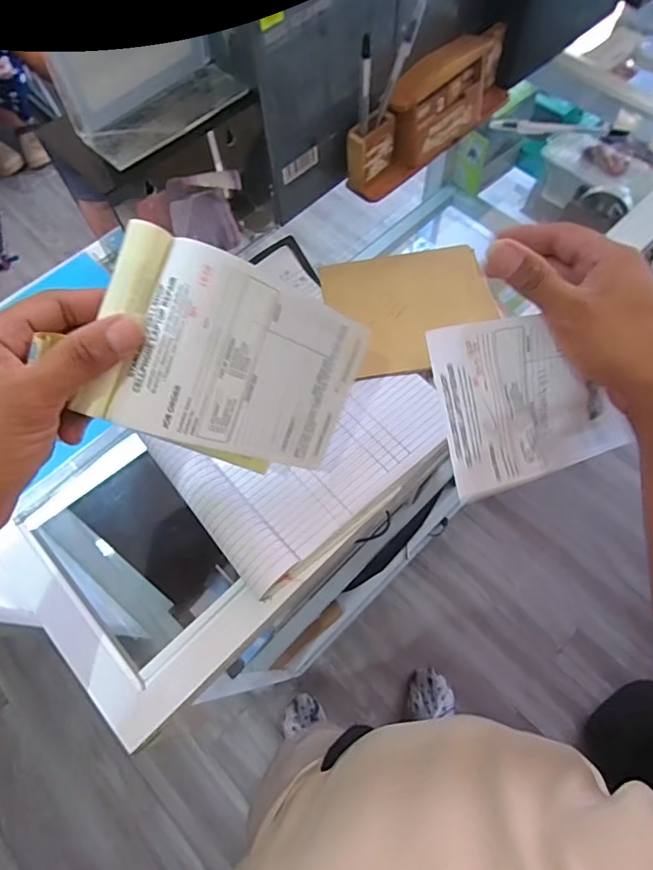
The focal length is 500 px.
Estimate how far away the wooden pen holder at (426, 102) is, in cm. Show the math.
Edge pixels: (347, 168), (502, 50)
Physical size ≈ 20.4 cm
Apparent size = √((502 − 347)² + (168 − 50)²) = 195 px
Depth = focal length × physical size ÷ apparent size = 500 × 20.4 ÷ 195 = 52.3 cm
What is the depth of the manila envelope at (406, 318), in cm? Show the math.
Edge pixels: (326, 304), (485, 277)
Physical size ≈ 15.4 cm
Apparent size = √((485 − 326)² + (304 − 277)²) = 161 px
Depth = focal length × physical size ÷ apparent size = 500 × 15.4 ÷ 161 = 47.8 cm
